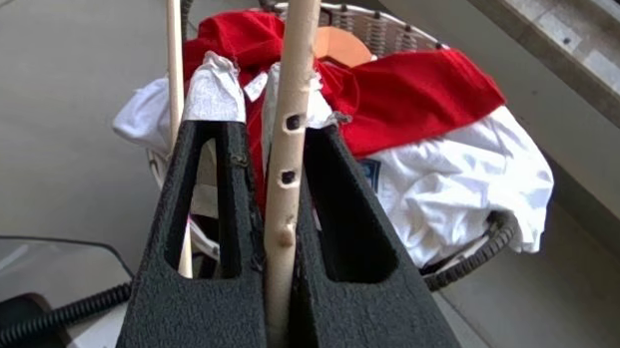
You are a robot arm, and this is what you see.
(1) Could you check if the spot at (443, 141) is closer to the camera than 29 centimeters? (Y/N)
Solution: N
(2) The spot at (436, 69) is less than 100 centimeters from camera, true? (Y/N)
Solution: Y
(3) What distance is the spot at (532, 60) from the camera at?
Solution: Close to 88.2 centimeters.
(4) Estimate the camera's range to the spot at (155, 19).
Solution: Its depth is about 114.4 centimeters.
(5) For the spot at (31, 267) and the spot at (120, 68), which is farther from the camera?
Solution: The spot at (120, 68) sits farther back.
